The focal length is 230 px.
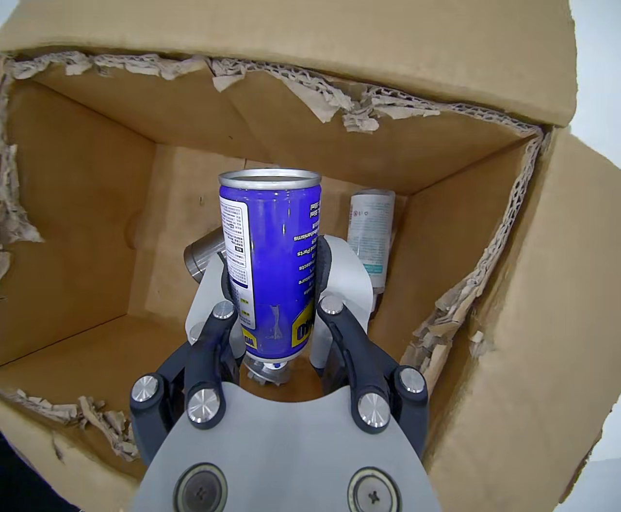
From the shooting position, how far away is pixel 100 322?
0.24 metres

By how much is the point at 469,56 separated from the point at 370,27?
0.04 metres

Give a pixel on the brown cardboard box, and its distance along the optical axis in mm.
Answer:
(97, 194), 209 mm

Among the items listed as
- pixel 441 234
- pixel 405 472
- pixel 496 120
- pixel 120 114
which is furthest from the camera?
pixel 120 114

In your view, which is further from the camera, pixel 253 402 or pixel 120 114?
pixel 120 114

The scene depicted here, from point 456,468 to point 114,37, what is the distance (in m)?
0.26

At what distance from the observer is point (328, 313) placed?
8.6cm

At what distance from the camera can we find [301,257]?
0.10m

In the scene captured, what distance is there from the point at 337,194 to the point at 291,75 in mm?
157

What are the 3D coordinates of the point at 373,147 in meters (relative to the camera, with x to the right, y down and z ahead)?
(0.046, -0.062, 0.139)

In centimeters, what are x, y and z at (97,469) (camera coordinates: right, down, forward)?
(-11.7, 13.0, 12.7)

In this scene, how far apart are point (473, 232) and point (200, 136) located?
224 mm

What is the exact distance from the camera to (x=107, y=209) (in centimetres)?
22.3

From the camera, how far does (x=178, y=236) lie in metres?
0.27

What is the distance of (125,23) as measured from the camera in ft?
0.34

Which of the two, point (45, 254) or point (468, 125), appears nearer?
point (468, 125)

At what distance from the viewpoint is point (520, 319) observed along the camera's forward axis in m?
0.09

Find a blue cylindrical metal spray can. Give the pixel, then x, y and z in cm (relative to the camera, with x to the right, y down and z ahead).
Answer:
[272,217], at (-0.9, -1.2, 8.6)

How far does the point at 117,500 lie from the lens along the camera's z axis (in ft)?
0.41
